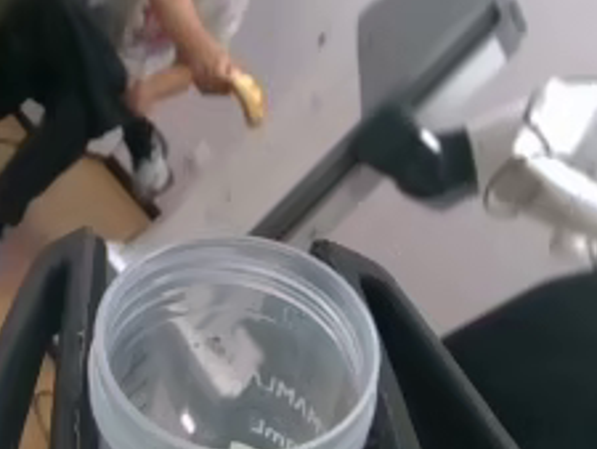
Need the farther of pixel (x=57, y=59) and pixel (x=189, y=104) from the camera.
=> I'd go with pixel (x=189, y=104).
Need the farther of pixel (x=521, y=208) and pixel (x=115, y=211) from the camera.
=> I'd go with pixel (x=115, y=211).
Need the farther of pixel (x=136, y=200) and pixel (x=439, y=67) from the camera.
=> I'd go with pixel (x=136, y=200).
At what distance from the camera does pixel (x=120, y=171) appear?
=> Depth: 3.71 m.
